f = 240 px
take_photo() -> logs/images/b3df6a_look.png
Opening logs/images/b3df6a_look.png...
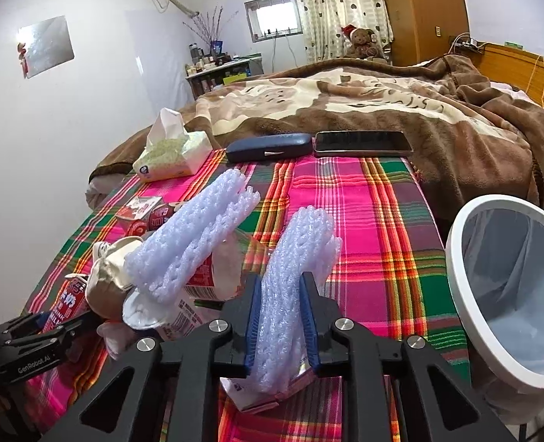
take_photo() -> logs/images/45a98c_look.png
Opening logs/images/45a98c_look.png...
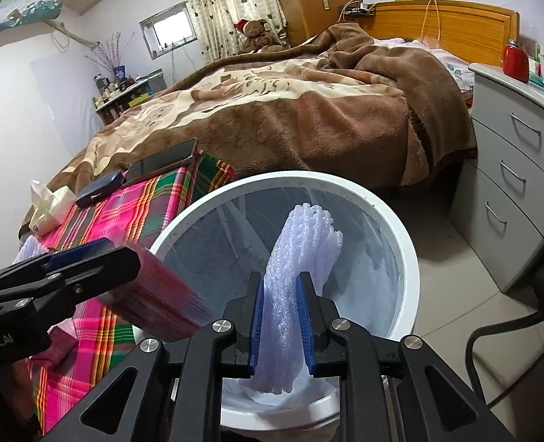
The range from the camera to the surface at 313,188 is 243 mm.
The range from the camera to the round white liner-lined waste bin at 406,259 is 147 mm.
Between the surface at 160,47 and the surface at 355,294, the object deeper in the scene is the surface at 160,47.
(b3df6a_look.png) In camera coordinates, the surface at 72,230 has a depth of 1053 mm.
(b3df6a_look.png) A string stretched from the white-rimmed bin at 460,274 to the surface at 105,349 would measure 323 mm.
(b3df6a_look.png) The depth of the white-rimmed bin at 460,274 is 142 mm.
